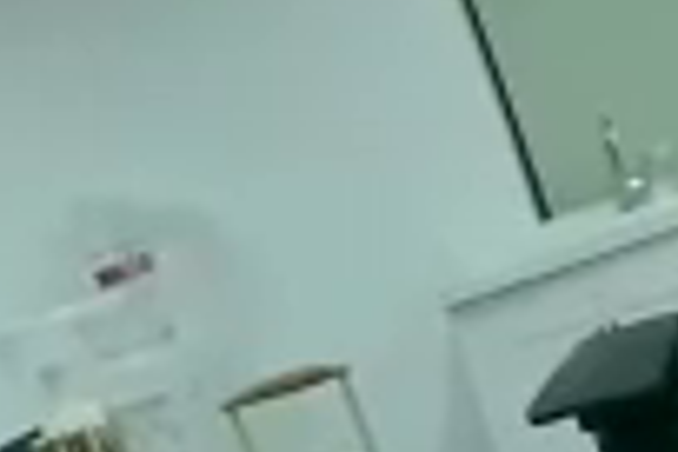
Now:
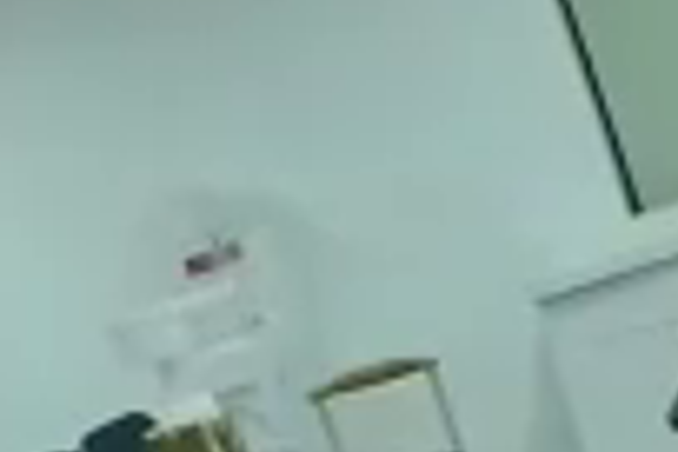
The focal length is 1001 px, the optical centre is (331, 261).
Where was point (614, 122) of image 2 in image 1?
[522, 129]
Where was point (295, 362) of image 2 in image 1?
[208, 372]
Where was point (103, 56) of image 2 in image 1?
[12, 67]
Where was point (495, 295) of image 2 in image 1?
[406, 302]
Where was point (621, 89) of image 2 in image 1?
[529, 96]
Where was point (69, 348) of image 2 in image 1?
out of view
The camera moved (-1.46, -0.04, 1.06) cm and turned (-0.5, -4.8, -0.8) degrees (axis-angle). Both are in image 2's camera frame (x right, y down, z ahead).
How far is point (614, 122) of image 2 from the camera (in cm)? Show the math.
In image 1: (522, 129)
Lens distortion: too large to triangulate
Depth ≈ 273.8 cm
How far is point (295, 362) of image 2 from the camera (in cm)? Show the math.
In image 1: (208, 372)
Lens distortion: small
With the camera's turn undone = (208, 372) rotated by (0.5, 4.8, 0.8) degrees = (291, 361)
Parallax in x = 291 − 295 = -4 px, too small to triangulate
Depth ≈ 305.8 cm
